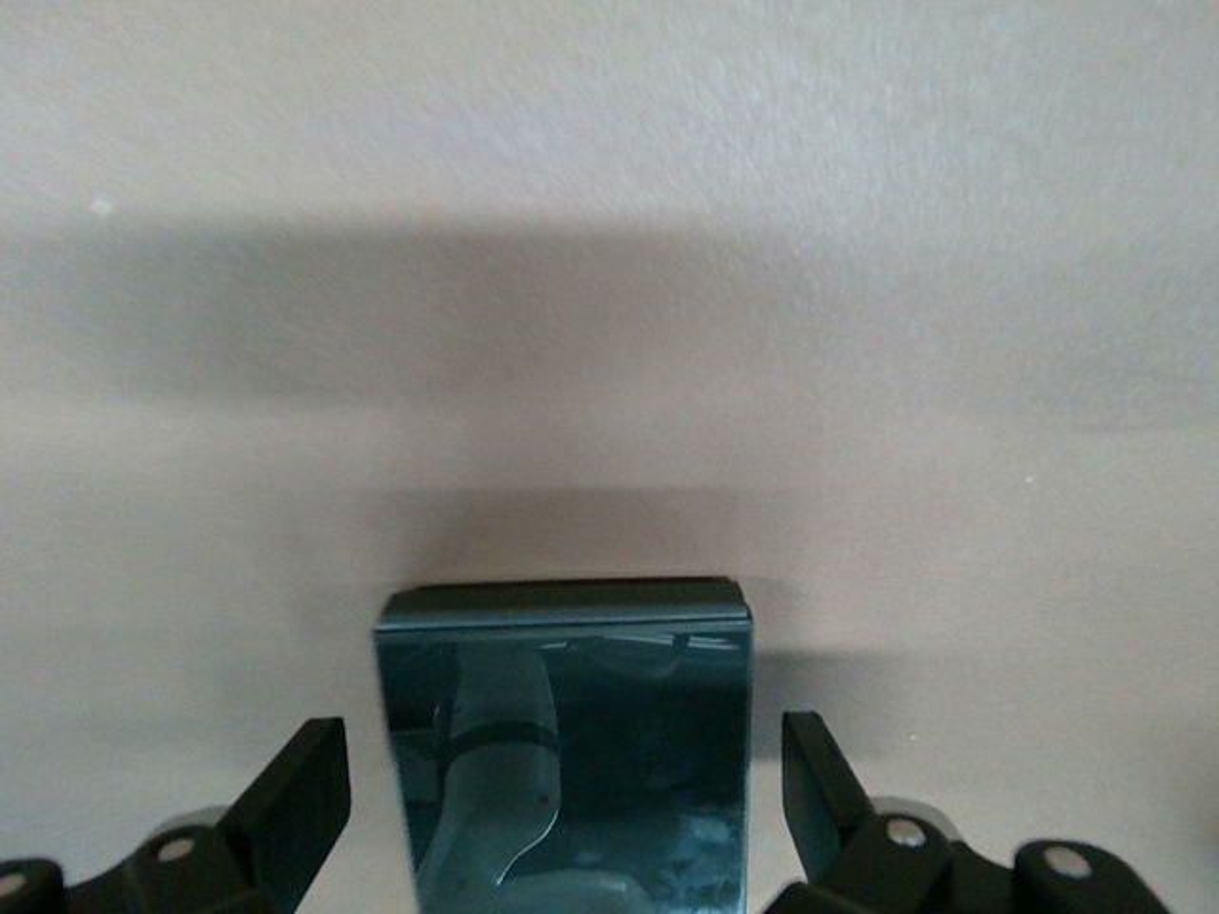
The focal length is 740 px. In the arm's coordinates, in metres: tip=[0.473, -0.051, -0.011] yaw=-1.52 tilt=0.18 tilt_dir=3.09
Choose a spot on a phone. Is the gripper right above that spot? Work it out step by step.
Phone: at (564, 743)
Spot straight below the gripper: (565, 728)
Gap right in the image ~ 0.002 m
Gap up in the image ~ 0.013 m (measured in the arm's xy plane; from this camera angle, the point appears below the landing spot)
Image right, in the arm's axes = (cos(yaw), sin(yaw)) = (cos(-1.52), sin(-1.52)) = (0.051, -0.999)
Image up, in the arm's axes = (-sin(yaw), cos(yaw)) = (0.999, 0.051)
Move = gap right * image right + gap up * image up = 0.002 * (0.051, -0.999) + 0.013 * (0.999, 0.051) = (0.013, -0.001) m
Goal = tip + move = (0.473, -0.051) + (0.013, -0.001) = (0.486, -0.052) m
Distance to move = sqrt(0.013**2 + (-0.001)**2) = 0.013 m
Lined up (within 0.02 m)? 0.013 < 0.02, so yes
